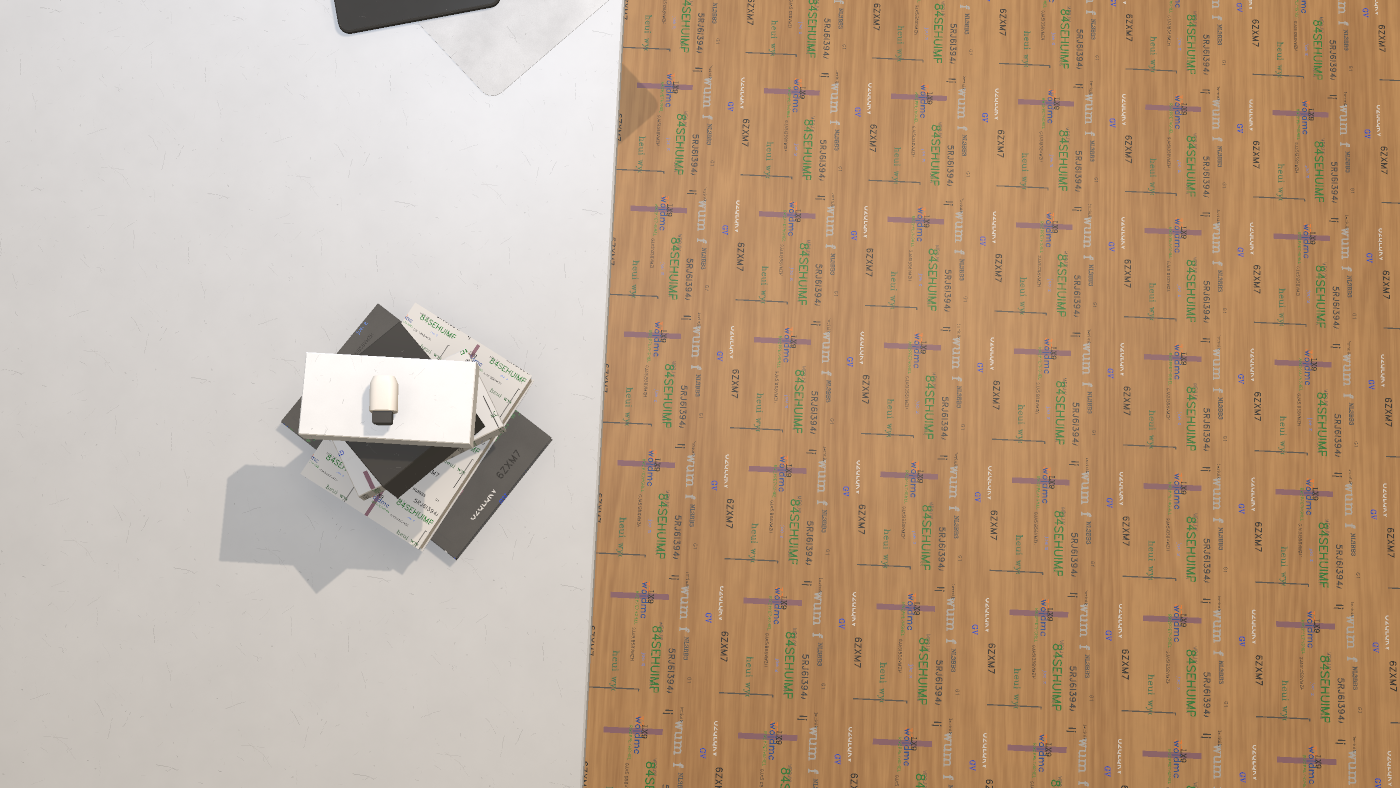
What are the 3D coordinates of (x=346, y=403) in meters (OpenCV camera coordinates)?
(-0.297, 0.008, 1.618)

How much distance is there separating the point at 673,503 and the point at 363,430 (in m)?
0.979

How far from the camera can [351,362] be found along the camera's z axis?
162.4cm

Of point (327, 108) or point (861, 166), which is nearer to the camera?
point (327, 108)

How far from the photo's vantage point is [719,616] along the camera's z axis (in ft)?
8.298

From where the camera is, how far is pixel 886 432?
2.572 meters

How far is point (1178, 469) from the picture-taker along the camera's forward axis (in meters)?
2.564

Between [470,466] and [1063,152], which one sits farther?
[1063,152]

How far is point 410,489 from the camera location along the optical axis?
68.79 inches

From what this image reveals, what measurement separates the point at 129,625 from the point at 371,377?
364mm

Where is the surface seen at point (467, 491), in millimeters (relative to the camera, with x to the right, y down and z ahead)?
(-214, 90, 1773)

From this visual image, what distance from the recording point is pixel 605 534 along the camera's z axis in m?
2.547

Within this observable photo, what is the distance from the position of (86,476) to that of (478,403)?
382mm

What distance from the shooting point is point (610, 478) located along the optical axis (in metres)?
2.560

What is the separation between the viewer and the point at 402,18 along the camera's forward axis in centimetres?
185.6

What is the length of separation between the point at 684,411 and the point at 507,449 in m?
0.812

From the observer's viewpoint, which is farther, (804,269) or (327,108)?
(804,269)

